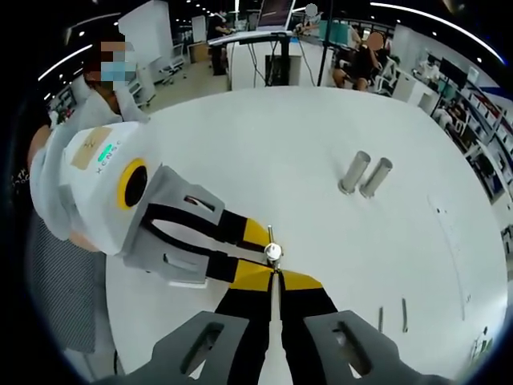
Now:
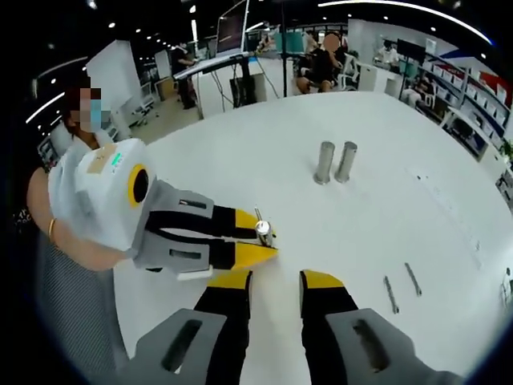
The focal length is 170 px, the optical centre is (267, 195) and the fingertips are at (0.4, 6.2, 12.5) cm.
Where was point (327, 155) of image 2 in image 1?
[360, 166]
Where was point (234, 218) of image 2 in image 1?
[243, 229]
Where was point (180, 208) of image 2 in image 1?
[184, 206]
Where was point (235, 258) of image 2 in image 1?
[235, 276]
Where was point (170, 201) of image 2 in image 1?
[174, 195]
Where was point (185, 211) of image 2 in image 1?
[189, 211]
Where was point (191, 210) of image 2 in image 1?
[197, 211]
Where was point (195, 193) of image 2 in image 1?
[205, 190]
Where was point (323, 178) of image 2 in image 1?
[348, 188]
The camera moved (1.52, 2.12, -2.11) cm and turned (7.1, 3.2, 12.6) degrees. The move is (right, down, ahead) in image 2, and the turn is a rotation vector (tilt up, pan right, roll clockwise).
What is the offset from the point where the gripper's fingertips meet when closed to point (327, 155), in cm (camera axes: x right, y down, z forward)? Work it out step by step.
In image 1: (360, 166)
Lens distortion: too large to triangulate
Estimated depth ≈ 21.6 cm
Right of the camera ≈ 8.1 cm
Down from the camera ≈ -5.4 cm
From the fingertips = (right, down, depth) − fingertips = (8.1, -5.4, 21.6) − (0.4, 6.2, 12.5) = (7.7, -11.6, 9.1) cm
Between the fingers? no
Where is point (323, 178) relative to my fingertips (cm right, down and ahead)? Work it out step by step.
In image 1: (348, 188)
Lens distortion: too large to triangulate
Estimated depth ≈ 24.6 cm
Right of the camera ≈ 8.4 cm
Down from the camera ≈ -2.6 cm
From the fingertips = (right, down, depth) − fingertips = (8.4, -2.6, 24.6) − (0.4, 6.2, 12.5) = (8.0, -8.8, 12.1) cm
Between the fingers? no
